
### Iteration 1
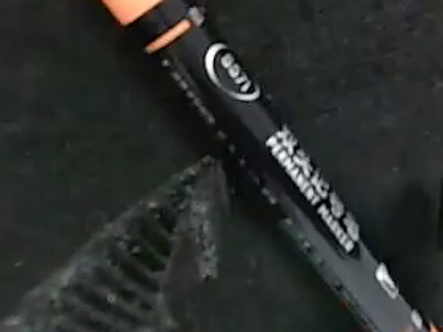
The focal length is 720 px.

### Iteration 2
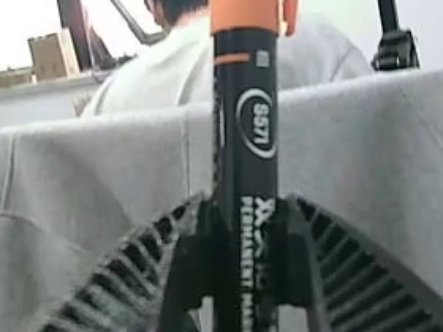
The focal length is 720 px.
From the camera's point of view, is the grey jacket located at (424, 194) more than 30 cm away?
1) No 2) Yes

2) Yes

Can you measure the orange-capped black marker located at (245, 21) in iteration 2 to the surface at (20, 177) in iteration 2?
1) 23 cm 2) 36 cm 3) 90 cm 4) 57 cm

4) 57 cm

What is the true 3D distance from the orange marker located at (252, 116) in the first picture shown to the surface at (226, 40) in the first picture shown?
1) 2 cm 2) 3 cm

1) 2 cm

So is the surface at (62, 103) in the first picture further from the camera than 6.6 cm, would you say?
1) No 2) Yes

2) Yes

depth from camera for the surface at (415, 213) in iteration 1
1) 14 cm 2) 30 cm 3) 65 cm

1) 14 cm

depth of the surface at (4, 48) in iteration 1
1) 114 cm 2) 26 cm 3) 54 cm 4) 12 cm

4) 12 cm

